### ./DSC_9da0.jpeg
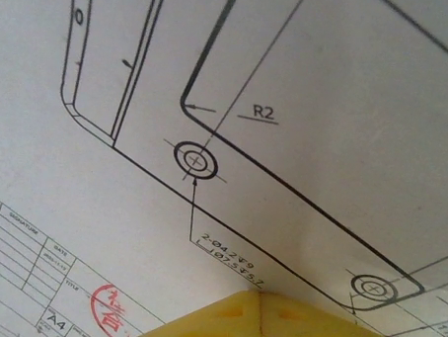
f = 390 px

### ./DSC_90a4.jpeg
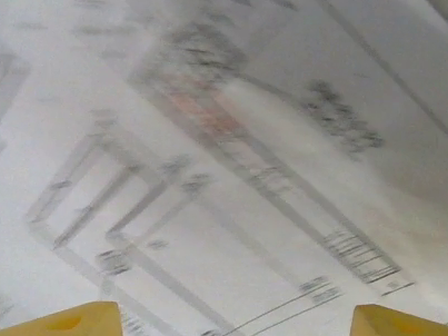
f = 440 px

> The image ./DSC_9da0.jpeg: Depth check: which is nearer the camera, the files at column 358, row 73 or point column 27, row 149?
The files at column 358, row 73.
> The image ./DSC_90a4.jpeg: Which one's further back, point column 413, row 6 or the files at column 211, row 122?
The files at column 211, row 122.
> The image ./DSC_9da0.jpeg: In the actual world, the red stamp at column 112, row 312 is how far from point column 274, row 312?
About 6.5 centimetres.
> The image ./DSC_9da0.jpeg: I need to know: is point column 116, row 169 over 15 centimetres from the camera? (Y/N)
N.
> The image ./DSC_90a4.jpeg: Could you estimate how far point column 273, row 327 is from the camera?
About 12.9 centimetres.
